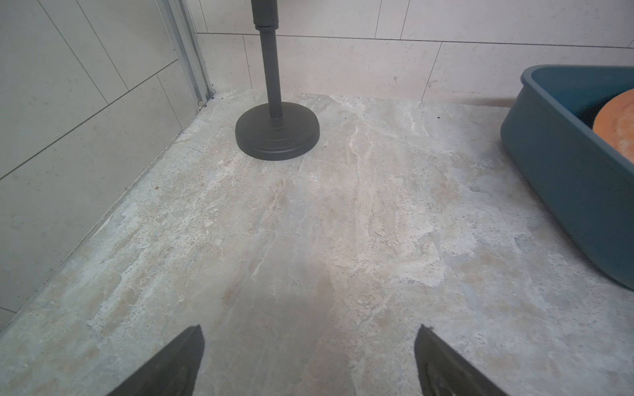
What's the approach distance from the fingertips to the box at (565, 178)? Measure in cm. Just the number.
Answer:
11.2
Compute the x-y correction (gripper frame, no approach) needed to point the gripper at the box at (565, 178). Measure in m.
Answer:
0.214 right; 0.022 up
